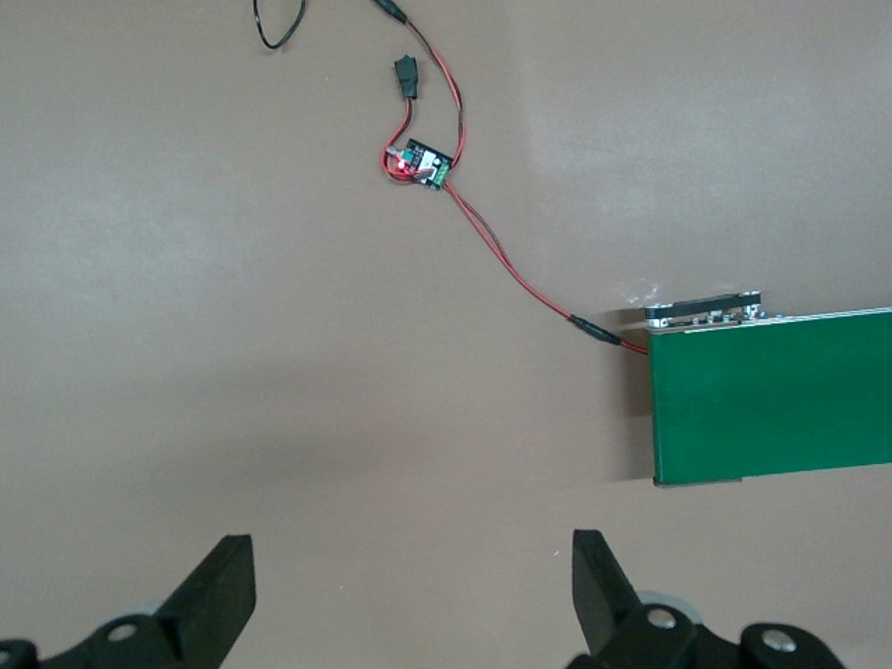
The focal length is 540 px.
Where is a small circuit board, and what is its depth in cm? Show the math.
Position in the image: (425, 160)
Opposite edges: (401, 153), (446, 175)
Apparent size = √((446 − 401)² + (175 − 153)²) = 50 px
Actual size ≈ 5.0 cm
Depth = focal length × actual size / apparent size = 540 × 5.0 / 50 = 54.0 cm
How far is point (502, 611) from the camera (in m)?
0.620
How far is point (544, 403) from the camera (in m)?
0.583
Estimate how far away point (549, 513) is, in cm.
60.2
